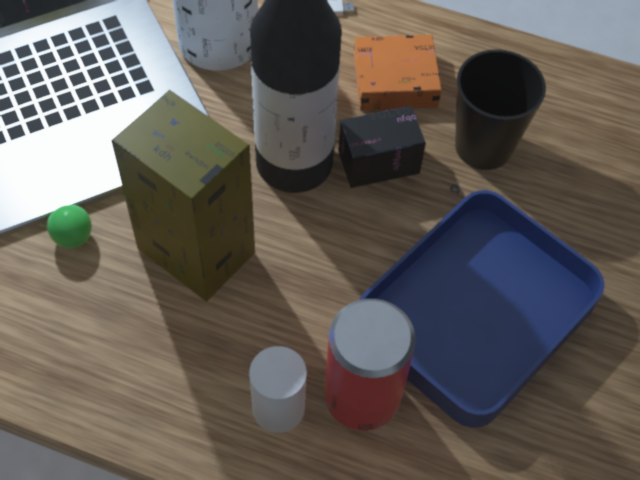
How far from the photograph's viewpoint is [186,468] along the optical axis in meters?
0.845

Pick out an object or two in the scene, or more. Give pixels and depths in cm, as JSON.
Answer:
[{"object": "cup", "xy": [497, 95], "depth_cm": 99.8}, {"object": "box", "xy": [187, 193], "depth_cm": 77.9}]

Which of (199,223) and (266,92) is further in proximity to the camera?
(266,92)

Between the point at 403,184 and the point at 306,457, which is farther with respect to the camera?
the point at 403,184

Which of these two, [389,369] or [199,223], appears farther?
[199,223]

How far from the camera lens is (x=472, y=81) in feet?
3.205

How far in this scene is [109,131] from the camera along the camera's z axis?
3.288ft

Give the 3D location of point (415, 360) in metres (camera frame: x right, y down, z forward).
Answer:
(0.084, 0.105, 0.897)

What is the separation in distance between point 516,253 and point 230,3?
0.359 meters

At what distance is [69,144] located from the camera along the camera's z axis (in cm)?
99.3

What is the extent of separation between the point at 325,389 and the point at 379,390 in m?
0.081

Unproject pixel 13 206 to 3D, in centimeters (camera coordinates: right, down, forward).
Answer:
(-28.6, -3.1, 95.5)

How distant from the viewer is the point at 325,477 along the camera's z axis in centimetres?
84.5

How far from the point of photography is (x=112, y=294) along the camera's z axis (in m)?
0.925

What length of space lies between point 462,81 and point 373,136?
98 mm

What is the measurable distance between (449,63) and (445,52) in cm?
1.5

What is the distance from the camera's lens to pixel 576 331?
0.919 metres

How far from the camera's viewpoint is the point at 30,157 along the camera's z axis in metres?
0.984
